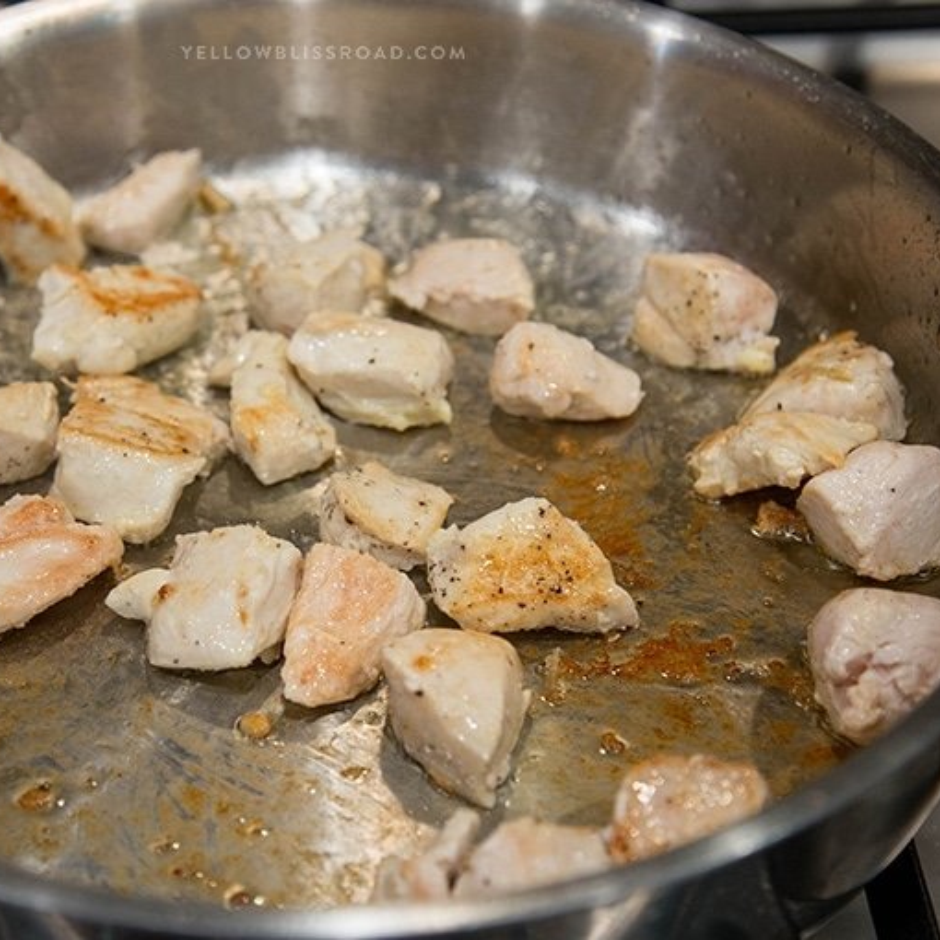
The chicken chunk seen at column 526, row 574, length end to end (inches)? Answer: 1.7
gripper aperture needed for the chicken chunk seen at column 526, row 574 (inches)? Answer: 1.1
